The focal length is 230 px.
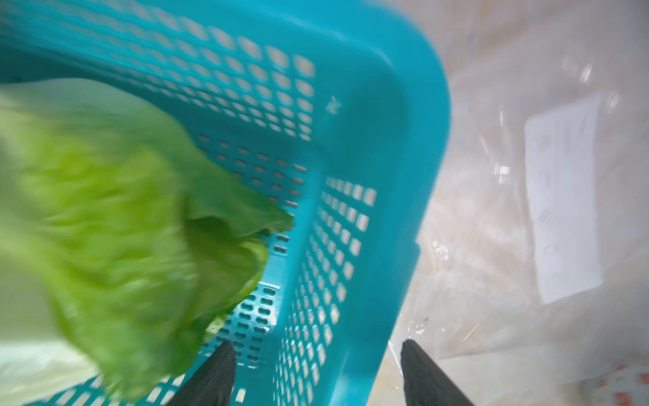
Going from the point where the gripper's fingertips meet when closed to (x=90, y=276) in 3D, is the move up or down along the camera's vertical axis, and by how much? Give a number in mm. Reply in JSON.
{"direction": "up", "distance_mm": 29}

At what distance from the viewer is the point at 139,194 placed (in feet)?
0.28

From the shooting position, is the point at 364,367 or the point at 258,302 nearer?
the point at 364,367

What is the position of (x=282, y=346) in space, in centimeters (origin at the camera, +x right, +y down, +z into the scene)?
(-3.0, 9.9, 18.1)

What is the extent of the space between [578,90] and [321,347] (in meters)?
0.23

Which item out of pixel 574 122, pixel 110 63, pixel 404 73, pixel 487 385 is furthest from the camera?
pixel 487 385

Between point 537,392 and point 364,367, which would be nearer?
point 364,367

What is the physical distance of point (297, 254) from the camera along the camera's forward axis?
17.7 centimetres

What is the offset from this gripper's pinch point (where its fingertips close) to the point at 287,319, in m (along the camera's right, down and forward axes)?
(-0.027, 0.029, 0.087)

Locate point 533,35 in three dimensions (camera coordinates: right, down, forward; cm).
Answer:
(14.0, -10.9, 14.9)

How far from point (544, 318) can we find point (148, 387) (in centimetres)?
27.5

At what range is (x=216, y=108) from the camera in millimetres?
152

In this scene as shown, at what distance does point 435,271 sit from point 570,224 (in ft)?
0.34

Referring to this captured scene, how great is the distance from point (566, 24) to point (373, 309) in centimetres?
21.3

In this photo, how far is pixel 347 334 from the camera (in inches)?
3.31

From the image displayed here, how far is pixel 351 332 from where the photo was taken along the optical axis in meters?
0.08

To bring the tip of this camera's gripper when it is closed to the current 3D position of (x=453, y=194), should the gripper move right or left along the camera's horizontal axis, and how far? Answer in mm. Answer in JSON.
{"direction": "right", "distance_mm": 101}

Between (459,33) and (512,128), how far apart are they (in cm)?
7.1

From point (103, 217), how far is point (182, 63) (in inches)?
2.97

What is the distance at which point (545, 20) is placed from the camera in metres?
0.15

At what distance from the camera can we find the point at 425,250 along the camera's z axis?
0.594ft

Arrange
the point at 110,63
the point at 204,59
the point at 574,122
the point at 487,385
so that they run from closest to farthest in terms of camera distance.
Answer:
1. the point at 204,59
2. the point at 110,63
3. the point at 574,122
4. the point at 487,385

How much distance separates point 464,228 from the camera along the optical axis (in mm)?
177

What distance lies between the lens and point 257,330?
19.2 cm

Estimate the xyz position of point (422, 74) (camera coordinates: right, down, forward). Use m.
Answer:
(0.030, -0.038, 0.067)

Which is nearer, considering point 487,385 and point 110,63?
point 110,63

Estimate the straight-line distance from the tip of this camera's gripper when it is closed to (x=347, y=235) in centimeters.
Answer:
4.3
